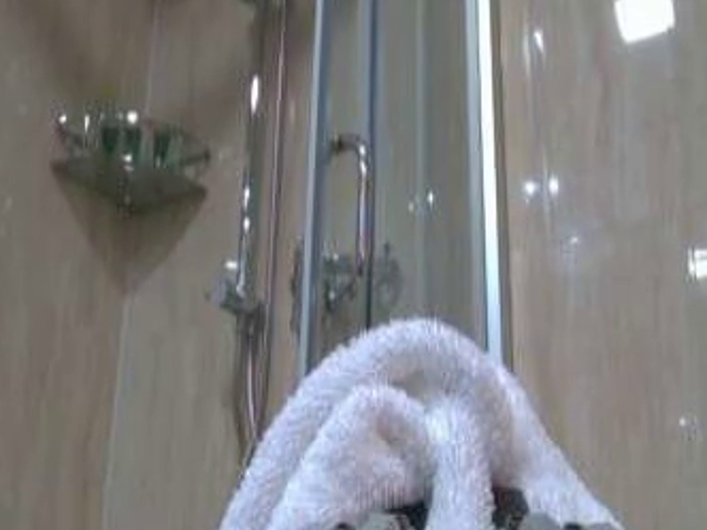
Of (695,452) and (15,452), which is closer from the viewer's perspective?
(695,452)

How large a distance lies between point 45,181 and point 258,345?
49.9 centimetres

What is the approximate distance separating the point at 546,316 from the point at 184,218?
82.8 centimetres

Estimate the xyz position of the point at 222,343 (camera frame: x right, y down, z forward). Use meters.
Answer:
(-0.259, 0.118, 1.409)

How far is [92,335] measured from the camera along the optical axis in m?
1.491

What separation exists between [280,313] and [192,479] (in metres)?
0.295

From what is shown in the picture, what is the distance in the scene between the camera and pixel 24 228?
137.9 centimetres

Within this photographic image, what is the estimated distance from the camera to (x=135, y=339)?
5.024ft

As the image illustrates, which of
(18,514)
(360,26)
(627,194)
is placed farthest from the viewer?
(18,514)

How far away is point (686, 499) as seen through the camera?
2.997 feet

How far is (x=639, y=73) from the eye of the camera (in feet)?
3.594

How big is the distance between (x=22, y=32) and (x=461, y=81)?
0.864 m

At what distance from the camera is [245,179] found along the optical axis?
1473mm

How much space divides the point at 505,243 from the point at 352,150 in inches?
16.45

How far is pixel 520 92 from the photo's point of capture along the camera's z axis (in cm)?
119.7

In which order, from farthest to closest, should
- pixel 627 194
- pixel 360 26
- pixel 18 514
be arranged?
pixel 18 514, pixel 627 194, pixel 360 26

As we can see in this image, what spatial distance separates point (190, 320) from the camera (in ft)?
4.813

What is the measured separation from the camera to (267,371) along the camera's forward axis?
1331 millimetres

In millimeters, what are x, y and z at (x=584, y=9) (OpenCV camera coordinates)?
(402, -333, 1169)

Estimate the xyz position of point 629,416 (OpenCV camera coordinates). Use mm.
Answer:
(408, 167, 981)

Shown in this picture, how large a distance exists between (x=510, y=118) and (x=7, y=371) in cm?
98.1

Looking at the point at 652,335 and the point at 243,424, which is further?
the point at 243,424
